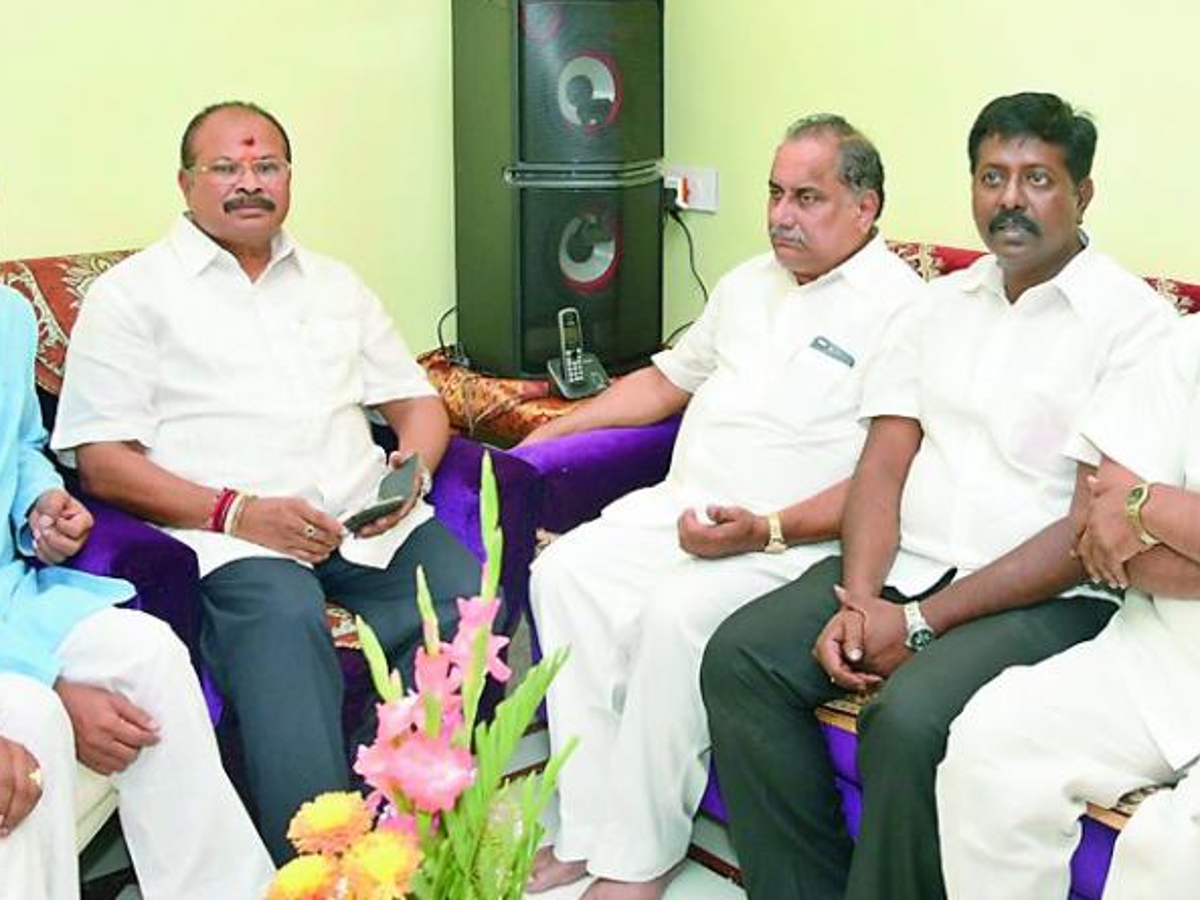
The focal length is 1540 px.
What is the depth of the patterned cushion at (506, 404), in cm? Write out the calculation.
Edges: (419, 358), (572, 408)
True size ≈ 35.5 cm
Size in pixels = √((572 − 419)² + (408 − 358)²) = 161 px
Depth = focal length × true size ÷ size in pixels = 1540 × 35.5 ÷ 161 = 339.6 cm
